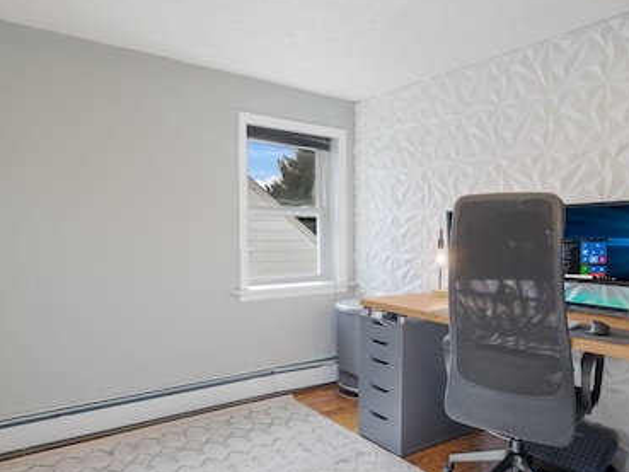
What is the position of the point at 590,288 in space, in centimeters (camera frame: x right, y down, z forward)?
(154, 29, 251)

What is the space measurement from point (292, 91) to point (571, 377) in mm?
2928

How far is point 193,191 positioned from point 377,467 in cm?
212

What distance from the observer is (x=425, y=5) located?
234 centimetres

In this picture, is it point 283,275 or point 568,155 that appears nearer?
point 568,155

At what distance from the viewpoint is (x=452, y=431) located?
2751mm

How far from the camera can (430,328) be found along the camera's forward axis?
2.65 metres

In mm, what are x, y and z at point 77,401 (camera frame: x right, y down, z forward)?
(-1407, 993, 2957)

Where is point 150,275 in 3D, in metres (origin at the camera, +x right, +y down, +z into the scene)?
(-1.06, 0.26, 3.21)

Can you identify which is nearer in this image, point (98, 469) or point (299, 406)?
point (98, 469)

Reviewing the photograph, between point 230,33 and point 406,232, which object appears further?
point 406,232

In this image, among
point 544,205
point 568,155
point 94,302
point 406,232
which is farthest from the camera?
point 406,232

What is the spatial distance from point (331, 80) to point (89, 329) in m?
2.35

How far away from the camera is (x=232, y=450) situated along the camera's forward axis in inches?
107

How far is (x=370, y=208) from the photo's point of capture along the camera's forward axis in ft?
13.0

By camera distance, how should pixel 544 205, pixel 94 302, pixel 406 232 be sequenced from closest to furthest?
1. pixel 544 205
2. pixel 94 302
3. pixel 406 232

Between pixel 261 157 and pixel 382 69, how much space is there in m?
1.19

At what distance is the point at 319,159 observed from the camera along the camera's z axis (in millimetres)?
4183

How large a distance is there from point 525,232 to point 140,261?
2421mm

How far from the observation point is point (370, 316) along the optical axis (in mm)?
2795

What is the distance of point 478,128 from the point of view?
3.06m

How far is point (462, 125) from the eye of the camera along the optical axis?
3.17 m

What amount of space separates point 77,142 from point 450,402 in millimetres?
2564
